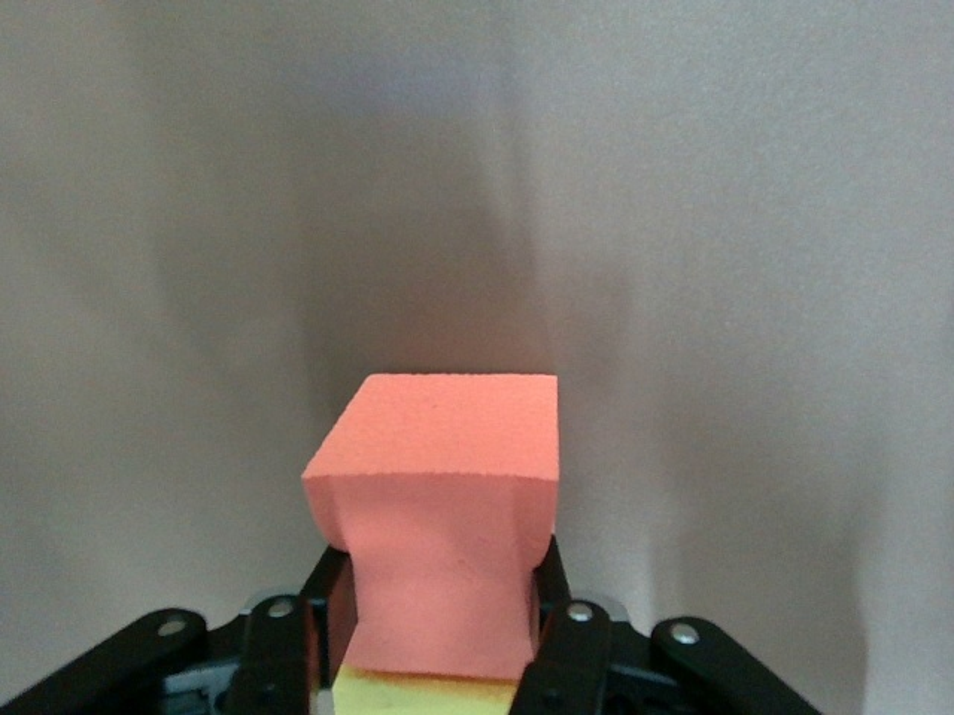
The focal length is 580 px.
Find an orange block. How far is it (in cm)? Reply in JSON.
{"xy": [433, 480], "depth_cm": 12.5}
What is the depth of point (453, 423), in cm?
14.4
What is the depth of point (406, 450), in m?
0.133
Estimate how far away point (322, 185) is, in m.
0.169
